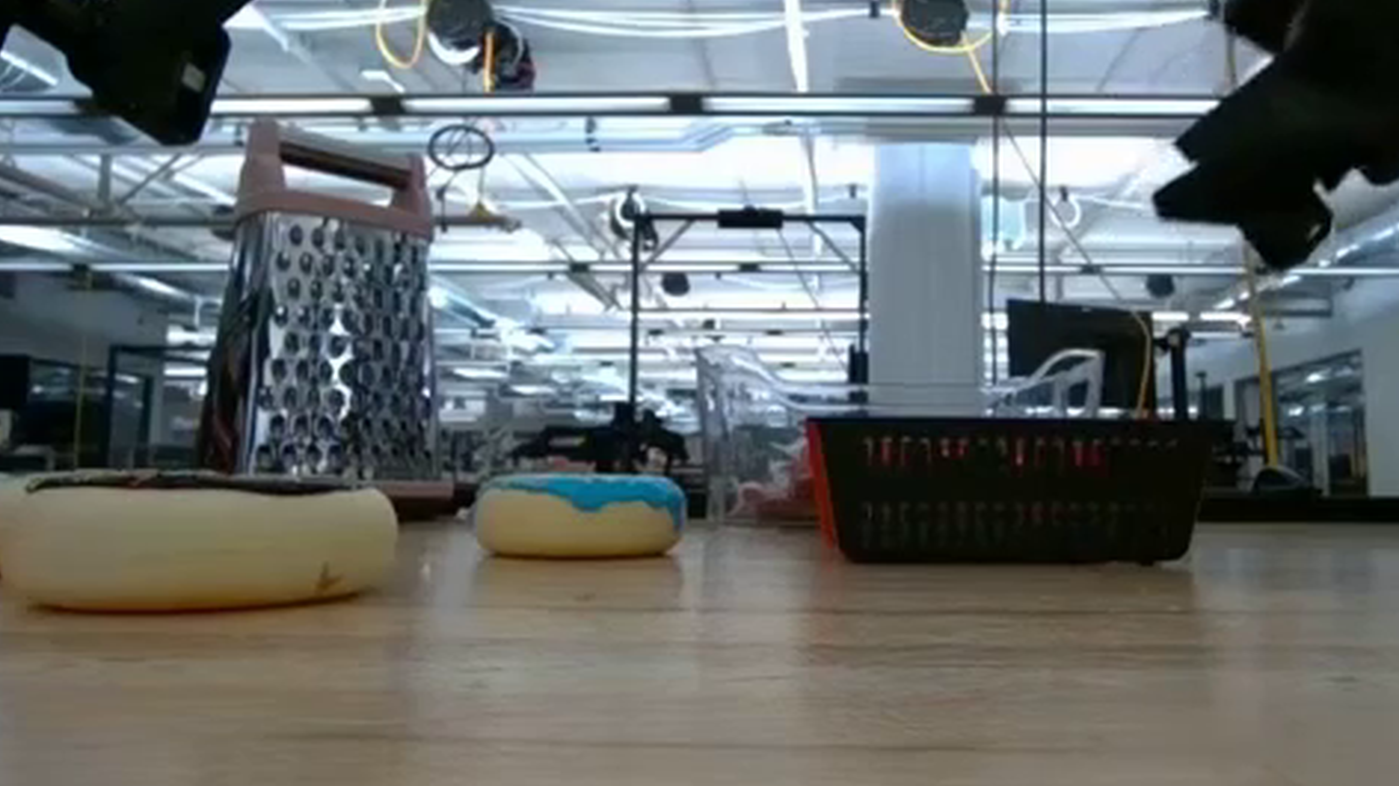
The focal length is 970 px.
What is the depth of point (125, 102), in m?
0.37
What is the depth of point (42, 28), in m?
0.35
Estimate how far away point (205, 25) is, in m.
0.34
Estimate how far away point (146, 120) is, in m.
0.38
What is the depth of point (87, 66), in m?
0.36
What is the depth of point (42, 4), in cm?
35.4
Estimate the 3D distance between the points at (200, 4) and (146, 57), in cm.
3.4
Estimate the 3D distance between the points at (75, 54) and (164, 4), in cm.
4.8
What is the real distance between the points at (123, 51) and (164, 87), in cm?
2.7
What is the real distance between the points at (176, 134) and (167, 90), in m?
0.02
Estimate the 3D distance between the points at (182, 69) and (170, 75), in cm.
0.6
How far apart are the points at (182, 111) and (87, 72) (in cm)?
4.0
